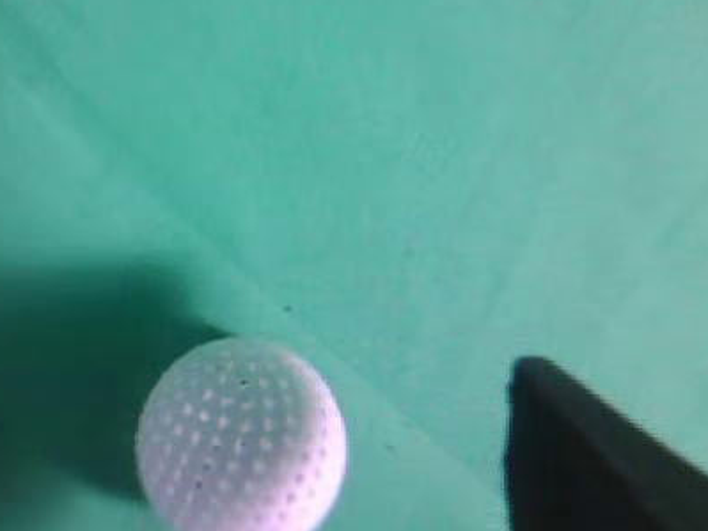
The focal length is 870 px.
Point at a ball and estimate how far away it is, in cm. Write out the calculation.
Position in the image: (240, 439)
Endpoints: (137, 449), (346, 449)
Size in pixels = 346 - 137 = 209 px
Physical size ≈ 4.1 cm
Depth = focal length · physical size / size in pixels = 870 · 4.1 / 209 = 17.1 cm
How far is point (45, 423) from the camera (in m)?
0.200
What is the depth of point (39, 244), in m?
0.199
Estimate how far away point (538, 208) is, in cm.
19.2
